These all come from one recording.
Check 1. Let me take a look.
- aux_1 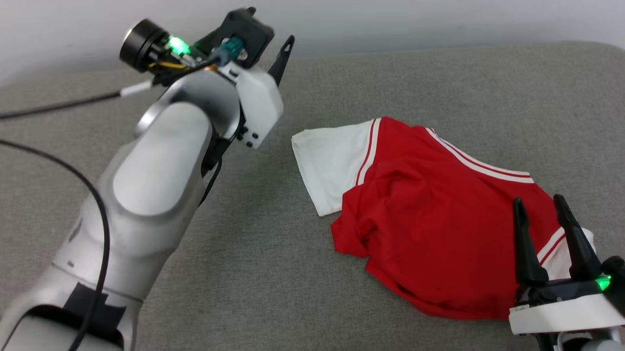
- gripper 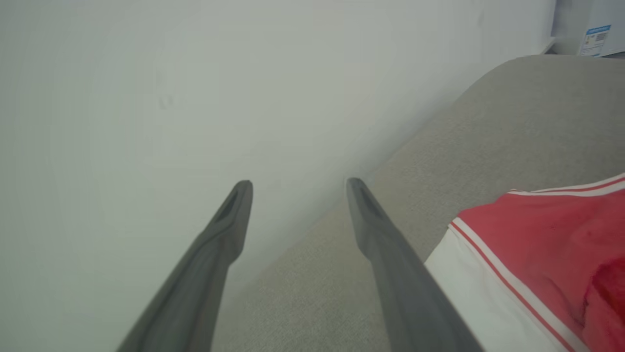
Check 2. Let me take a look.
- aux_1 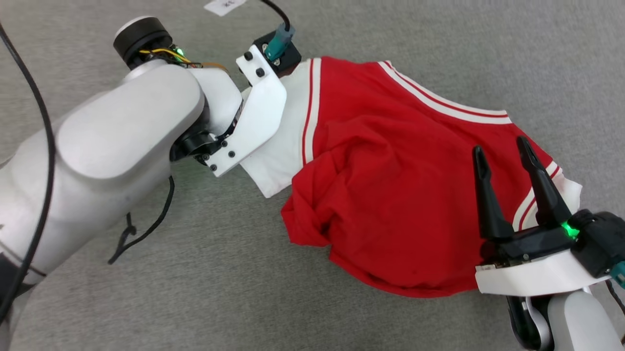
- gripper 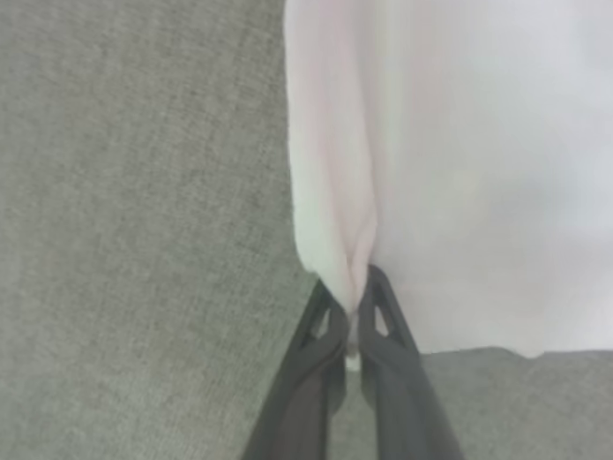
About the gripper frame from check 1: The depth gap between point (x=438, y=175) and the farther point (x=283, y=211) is 14.8 cm.
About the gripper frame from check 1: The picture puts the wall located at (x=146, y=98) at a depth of 31.2 cm.
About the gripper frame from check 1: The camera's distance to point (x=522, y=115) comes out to 37.2 cm.
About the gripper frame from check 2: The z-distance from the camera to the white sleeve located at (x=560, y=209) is 8.7 cm.
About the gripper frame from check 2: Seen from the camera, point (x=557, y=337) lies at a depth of 9.4 cm.
